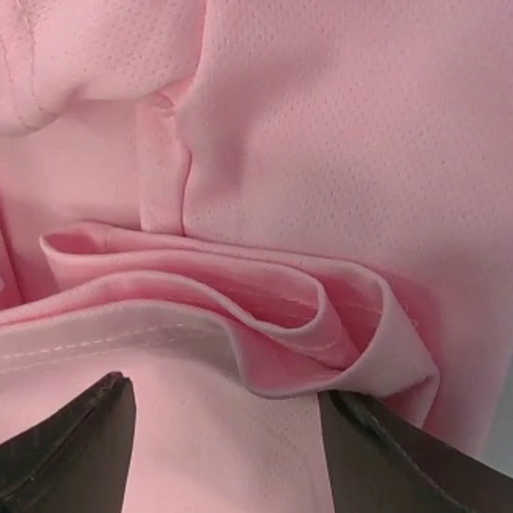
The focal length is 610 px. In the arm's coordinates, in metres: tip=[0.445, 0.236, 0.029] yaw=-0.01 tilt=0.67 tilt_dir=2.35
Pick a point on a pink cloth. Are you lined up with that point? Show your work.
Pink cloth: pixel (241, 171)
Where the gripper would land if lowered straight down: (234, 376)
Gap right in the picture ≈ 0.000 m
Gap up in the picture ≈ 0.051 m
Picture right, in the arm's axes = (cos(yaw), sin(yaw)) = (cos(-0.01), sin(-0.01)) = (1.000, -0.010)
Picture up, in the arm's axes = (-sin(yaw), cos(yaw)) = (0.010, 1.000)
Move = gap right × picture right + gap up × picture up = 0.000 × (1.000, -0.010) + 0.051 × (0.010, 1.000) = (0.001, 0.051) m
New position = tip + move = (0.445, 0.236) + (0.001, 0.051) = (0.446, 0.287) m
Distance to move = √(0.001² + 0.051²) = 0.051 m
Lined up (within 0.02 m)? 0.051 ≥ 0.02, so no
